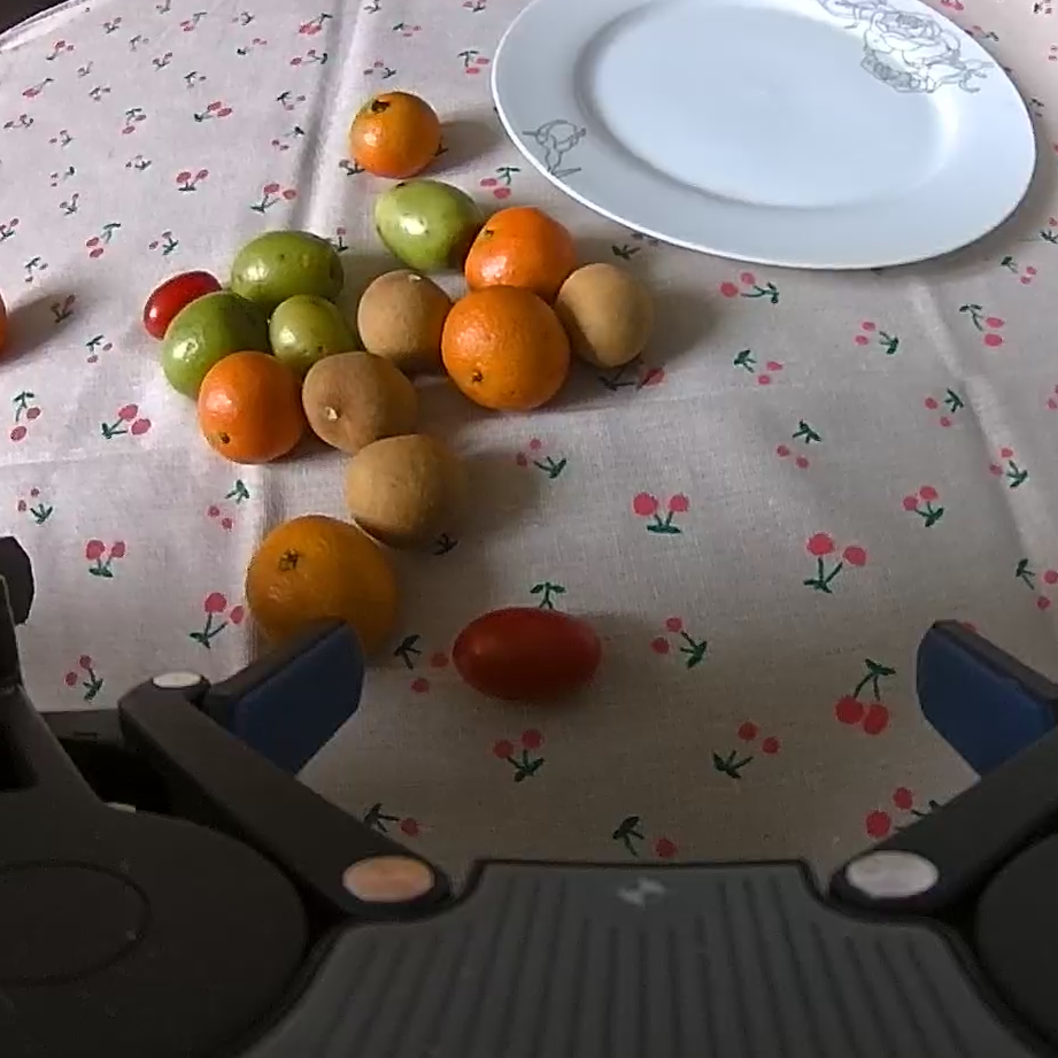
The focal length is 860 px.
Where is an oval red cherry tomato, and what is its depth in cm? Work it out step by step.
Location: (512, 651)
Endpoints: (453, 653), (600, 653)
Size in the image = 600 - 453 = 147 px
Physical size ~ 3.2 cm
Distance = focal length * physical size / size in the image = 860 * 3.2 / 147 = 18.7 cm
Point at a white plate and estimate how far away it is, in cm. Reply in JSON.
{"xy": [730, 102], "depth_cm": 30.3}
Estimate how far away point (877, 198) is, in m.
0.27
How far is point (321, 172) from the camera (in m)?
0.28
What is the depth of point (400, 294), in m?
0.22
